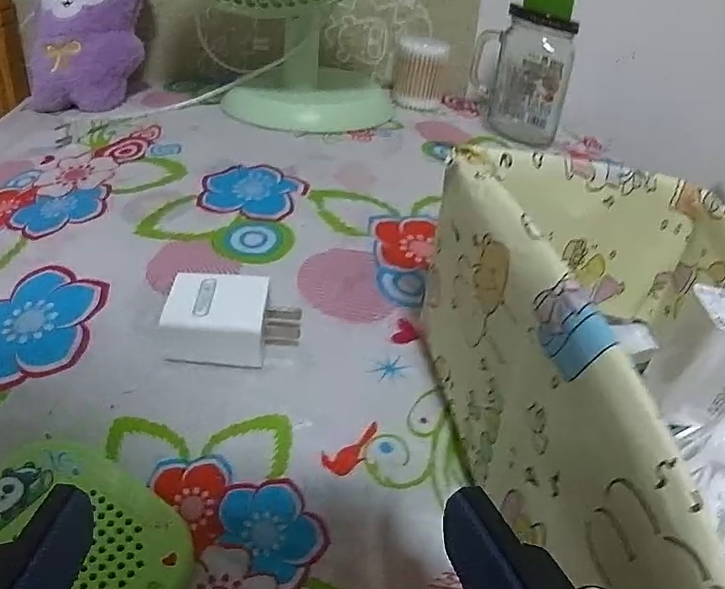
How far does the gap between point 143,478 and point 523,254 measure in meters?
0.154

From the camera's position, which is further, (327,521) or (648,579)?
(327,521)

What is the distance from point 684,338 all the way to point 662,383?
2.4 cm

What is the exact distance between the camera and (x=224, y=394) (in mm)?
212

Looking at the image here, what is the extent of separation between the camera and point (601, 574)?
0.105m

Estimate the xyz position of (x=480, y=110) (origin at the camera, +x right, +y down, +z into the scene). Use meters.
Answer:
(0.143, -0.215, 0.573)

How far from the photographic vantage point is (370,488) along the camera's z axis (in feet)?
0.611

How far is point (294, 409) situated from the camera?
21.1 centimetres

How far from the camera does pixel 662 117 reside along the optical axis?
631mm

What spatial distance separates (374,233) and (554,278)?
0.198 meters

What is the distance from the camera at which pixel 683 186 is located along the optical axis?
227 millimetres

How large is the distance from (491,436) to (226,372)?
117mm

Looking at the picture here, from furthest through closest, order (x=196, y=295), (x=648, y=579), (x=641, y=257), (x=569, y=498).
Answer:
(x=641, y=257), (x=196, y=295), (x=569, y=498), (x=648, y=579)

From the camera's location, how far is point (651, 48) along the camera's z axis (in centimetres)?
56.9

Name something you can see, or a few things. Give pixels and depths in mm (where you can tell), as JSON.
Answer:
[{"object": "glass jar mug", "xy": [529, 72]}, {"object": "white plug charger", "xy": [221, 321], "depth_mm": 212}, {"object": "purple plush", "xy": [90, 21], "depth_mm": 421}, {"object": "speaker", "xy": [111, 536], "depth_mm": 145}, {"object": "yellow fabric basket", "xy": [525, 367], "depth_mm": 149}, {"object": "cotton-swab tub", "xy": [419, 72], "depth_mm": 512}]

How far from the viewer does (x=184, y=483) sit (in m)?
0.175

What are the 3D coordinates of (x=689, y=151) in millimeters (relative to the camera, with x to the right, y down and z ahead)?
(511, -229, 663)

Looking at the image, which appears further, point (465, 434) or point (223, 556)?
point (465, 434)
